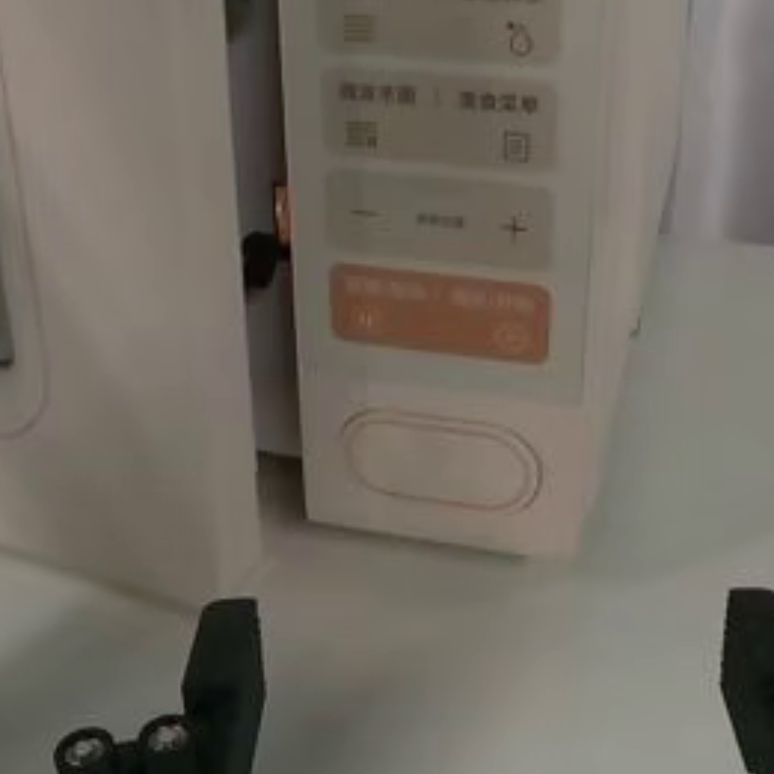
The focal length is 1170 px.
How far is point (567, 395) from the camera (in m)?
0.306
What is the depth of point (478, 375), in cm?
30.9
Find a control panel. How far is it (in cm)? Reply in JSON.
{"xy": [446, 57], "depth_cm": 27.6}
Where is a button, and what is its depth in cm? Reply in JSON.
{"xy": [440, 461], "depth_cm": 32.3}
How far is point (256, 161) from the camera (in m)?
0.302
